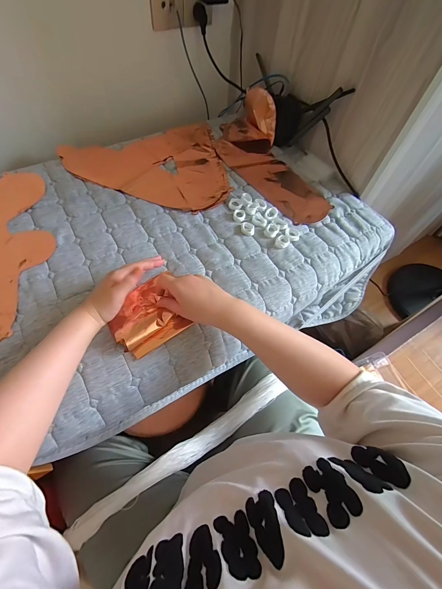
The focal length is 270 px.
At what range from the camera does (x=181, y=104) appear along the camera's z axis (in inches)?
30.95

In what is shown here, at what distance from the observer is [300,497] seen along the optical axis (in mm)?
256

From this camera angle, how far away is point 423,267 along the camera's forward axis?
1463 mm

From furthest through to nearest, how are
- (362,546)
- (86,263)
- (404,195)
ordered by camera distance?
(404,195)
(86,263)
(362,546)

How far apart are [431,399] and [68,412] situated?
0.936m

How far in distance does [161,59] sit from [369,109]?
551 mm

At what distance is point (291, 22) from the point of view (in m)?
0.600

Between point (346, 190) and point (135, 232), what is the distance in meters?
0.509

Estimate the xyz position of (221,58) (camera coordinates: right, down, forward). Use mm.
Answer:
(1, -718, 809)

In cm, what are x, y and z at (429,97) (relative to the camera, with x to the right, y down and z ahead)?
(36.9, -34.8, 47.0)

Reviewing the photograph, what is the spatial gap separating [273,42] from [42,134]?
2.132 feet

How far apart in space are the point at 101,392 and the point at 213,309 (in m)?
0.212

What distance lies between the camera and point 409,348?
32.92 inches

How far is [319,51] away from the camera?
57.5 cm

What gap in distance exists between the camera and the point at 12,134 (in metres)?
0.689

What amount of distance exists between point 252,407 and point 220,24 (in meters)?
1.024

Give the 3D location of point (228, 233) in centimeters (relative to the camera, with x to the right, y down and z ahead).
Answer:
(1.5, -13.0, 56.9)

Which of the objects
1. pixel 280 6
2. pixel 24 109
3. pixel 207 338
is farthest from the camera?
pixel 24 109

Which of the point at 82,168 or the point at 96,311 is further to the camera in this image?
the point at 82,168

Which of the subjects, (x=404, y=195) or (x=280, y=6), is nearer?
(x=280, y=6)

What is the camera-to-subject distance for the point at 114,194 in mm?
607

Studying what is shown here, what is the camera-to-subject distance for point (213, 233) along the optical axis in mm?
568
